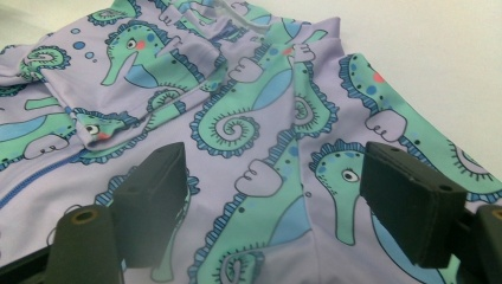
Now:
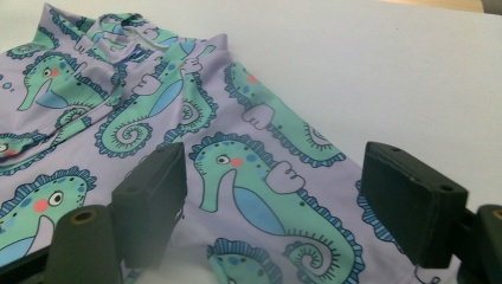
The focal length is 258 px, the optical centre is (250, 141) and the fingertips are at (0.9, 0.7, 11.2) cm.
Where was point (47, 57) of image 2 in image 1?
[132, 26]
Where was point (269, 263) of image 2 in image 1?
out of view
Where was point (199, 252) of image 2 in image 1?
out of view
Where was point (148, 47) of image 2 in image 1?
[240, 25]
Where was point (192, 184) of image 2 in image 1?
[320, 204]
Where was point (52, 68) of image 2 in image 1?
[138, 39]
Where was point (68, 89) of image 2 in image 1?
[161, 66]
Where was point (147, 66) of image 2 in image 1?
[244, 48]
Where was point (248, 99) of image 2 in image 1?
[375, 103]
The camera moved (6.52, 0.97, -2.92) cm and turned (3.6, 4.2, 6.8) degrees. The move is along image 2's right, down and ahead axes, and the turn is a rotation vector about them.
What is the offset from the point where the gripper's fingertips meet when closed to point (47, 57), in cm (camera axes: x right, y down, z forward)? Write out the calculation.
Same point in image 1: (132, 26)
Lens distortion: small
Corrected for the turn = (132, 26) rotated by (-3.6, -4.2, -6.8) degrees = (99, 57)
Shift in x = 99 - 47 = 52 px
Pixels from centre = 99 - 250 = -151 px
Depth = (focal length * move right - pixels from centre * move ahead) / shift = (258 * 6.52 - (-151) * (-2.92)) / 52 = (1682.16 - 440.92) / 52 = 1241.24 / 52 = 23.9 cm
Right of the camera: about -19.0 cm
Down from the camera: about -7.9 cm
From the fingertips = (right, down, depth) - fingertips = (-19.0, -7.9, 23.9) - (0.9, 0.7, 11.2) = (-19.9, -8.6, 12.7) cm
If I closed now, would that point be between the fingertips? no
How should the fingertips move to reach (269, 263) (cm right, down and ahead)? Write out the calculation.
Same point in image 1: out of view, so can't triangulate
Depth by eye: about 12.2 cm
Right of the camera = (x - centre x) * depth / focal length = (269 - 250) * 12.2 / 258 = 0.9 cm
Down from the camera = (y - centre y) * depth / focal length = (263 - 141) * 12.2 / 258 = 5.8 cm
From the fingertips = (right, down, depth) - fingertips = (0.9, 5.8, 12.2) - (0.9, 0.7, 11.2) = (0.0, 5.1, 1.0) cm
If I closed now, would that point be between the fingertips? no
